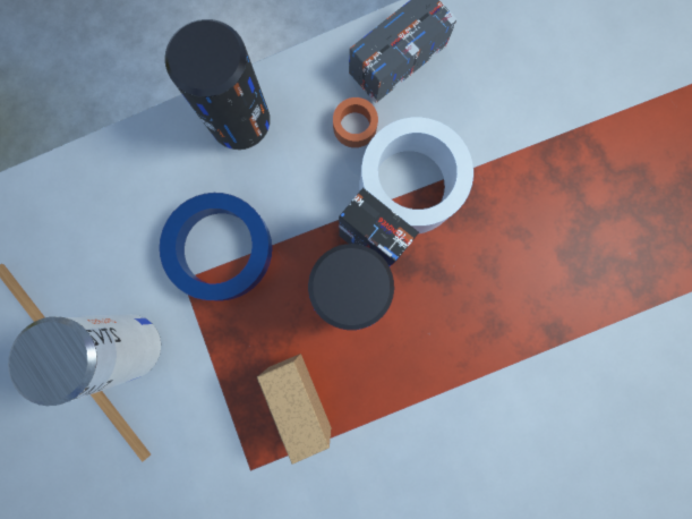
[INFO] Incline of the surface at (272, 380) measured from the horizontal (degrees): 0
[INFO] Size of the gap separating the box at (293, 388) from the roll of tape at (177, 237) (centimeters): 8
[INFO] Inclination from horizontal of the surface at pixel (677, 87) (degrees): 2
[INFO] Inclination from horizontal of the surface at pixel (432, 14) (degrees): 0
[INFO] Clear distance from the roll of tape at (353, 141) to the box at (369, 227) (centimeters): 7
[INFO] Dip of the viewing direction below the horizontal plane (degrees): 83
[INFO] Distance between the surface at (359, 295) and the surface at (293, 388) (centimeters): 11
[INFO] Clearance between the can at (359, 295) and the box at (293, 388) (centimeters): 5
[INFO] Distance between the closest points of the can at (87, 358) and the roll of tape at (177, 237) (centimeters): 5
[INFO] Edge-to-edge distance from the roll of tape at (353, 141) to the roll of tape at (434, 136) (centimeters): 1
